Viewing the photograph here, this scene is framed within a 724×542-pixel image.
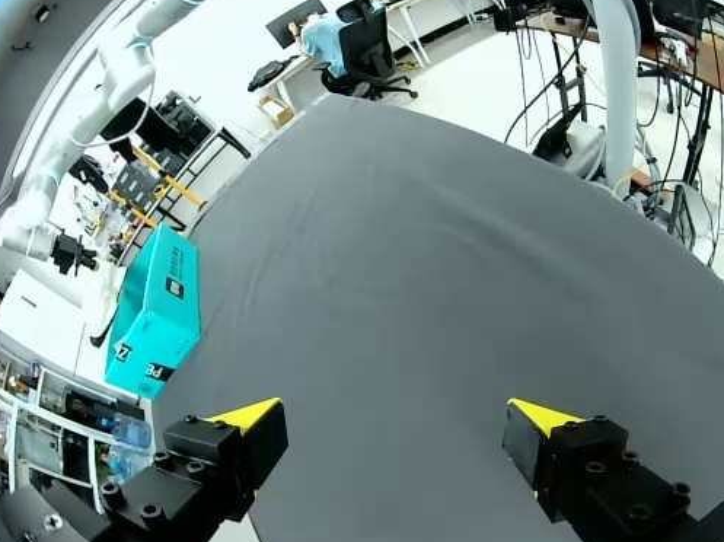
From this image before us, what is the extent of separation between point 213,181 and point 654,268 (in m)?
3.683

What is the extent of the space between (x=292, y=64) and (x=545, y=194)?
2.784 m

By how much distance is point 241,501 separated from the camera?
0.214 feet

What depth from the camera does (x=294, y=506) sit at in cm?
30.6

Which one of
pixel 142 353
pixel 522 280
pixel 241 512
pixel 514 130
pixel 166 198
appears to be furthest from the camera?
pixel 166 198

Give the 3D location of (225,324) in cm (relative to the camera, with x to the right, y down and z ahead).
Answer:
(-28.3, 10.4, 58.2)

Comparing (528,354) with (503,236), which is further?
(503,236)

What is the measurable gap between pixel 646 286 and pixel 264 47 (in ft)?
11.298

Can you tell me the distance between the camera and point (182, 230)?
3.149 metres

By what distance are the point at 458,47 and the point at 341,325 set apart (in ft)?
11.438

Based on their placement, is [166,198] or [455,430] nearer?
[455,430]

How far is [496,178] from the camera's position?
403 millimetres

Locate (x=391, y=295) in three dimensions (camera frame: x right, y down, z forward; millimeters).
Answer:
(38, 31, 397)

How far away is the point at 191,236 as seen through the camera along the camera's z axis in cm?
99.8

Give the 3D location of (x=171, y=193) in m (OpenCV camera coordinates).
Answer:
(-2.202, -0.908, 2.959)

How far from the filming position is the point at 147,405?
65.1cm

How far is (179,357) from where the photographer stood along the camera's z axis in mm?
611

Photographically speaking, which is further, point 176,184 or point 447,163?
point 176,184

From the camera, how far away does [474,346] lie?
30.3 cm

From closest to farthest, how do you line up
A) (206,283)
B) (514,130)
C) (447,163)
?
(447,163) → (206,283) → (514,130)

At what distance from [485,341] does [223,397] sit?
17.57 inches

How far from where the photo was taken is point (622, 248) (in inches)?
10.03

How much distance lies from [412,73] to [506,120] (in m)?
1.527
